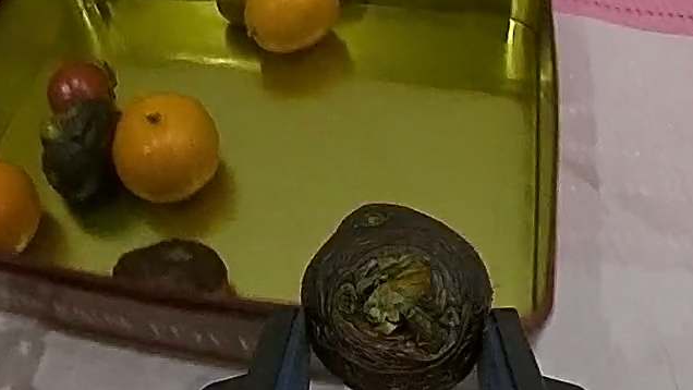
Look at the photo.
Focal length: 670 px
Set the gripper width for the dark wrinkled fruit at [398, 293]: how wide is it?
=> I'd put it at 34 mm.
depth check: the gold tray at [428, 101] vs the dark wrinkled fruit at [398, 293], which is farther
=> The gold tray is further.
